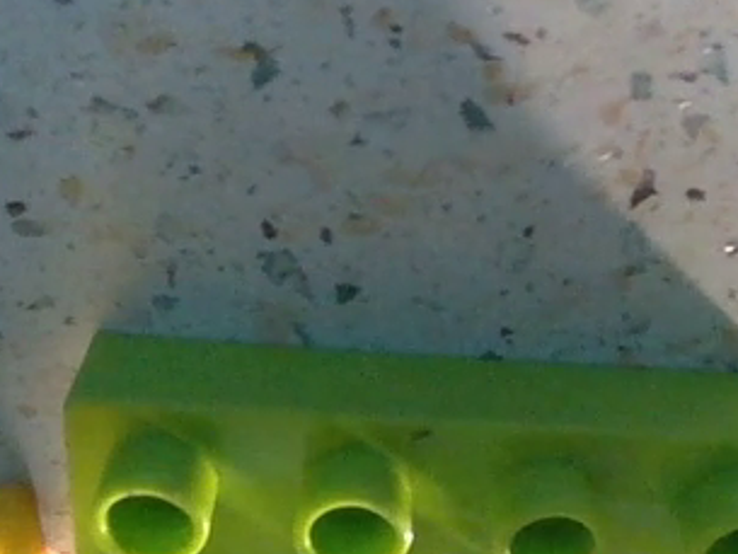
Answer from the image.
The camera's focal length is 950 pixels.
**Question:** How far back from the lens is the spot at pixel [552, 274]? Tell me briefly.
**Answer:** 8.0 cm or so.

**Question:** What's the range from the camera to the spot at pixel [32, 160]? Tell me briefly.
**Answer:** 7.5 cm or so.

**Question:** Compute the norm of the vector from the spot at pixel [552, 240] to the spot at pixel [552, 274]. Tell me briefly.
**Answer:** That's roughly 0.3 cm.

